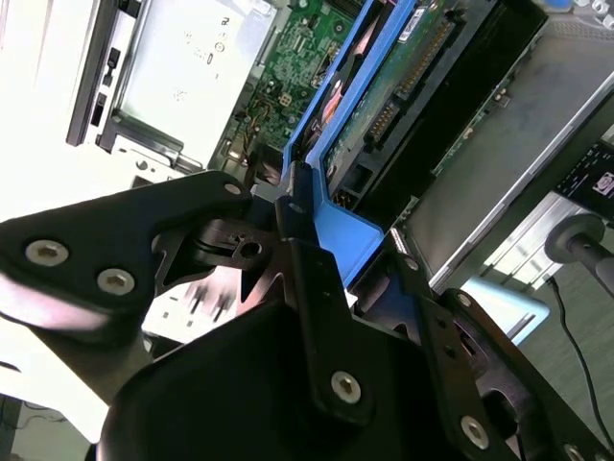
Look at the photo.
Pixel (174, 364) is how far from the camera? 0.063 metres
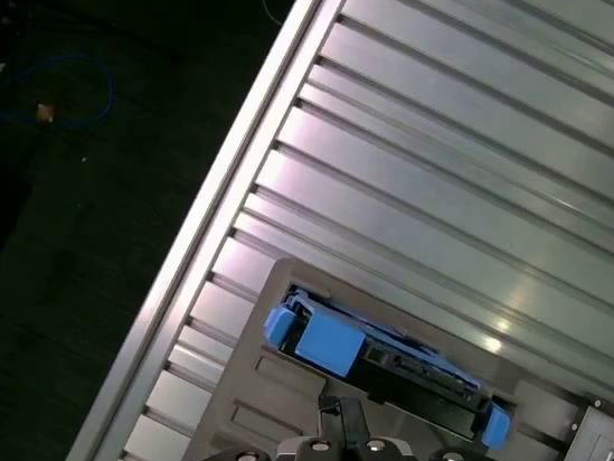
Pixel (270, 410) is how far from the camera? 0.343 metres
